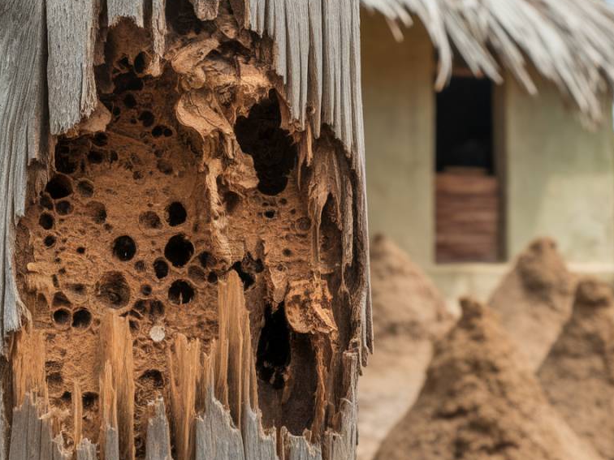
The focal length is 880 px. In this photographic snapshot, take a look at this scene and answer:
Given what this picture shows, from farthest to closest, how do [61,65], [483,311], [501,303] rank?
[501,303]
[483,311]
[61,65]

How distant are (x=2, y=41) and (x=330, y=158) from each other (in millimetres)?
393

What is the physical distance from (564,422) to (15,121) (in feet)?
11.0

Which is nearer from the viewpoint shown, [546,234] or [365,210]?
[365,210]

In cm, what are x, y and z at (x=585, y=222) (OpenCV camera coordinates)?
(289, -8, 924)

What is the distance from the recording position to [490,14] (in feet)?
24.7

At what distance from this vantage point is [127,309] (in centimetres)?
105

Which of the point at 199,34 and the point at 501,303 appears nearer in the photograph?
the point at 199,34

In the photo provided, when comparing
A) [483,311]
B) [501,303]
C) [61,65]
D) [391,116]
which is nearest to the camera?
[61,65]

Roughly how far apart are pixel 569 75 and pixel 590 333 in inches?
166

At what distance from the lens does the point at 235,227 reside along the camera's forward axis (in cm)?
107

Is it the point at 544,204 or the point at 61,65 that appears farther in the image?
the point at 544,204

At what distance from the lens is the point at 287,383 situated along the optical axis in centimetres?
107

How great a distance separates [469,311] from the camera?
3618 mm

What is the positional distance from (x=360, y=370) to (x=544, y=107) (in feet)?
27.6

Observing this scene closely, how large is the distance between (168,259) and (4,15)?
13.4 inches

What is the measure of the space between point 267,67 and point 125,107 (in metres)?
0.18

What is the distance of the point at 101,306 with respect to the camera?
1048 millimetres

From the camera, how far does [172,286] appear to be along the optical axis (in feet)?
3.51

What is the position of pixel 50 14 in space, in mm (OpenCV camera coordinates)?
(-282, -238, 964)

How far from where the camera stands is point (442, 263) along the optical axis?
8.88 m

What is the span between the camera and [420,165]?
845 cm

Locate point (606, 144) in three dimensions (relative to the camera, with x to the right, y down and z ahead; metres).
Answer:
(3.14, -0.90, 9.33)
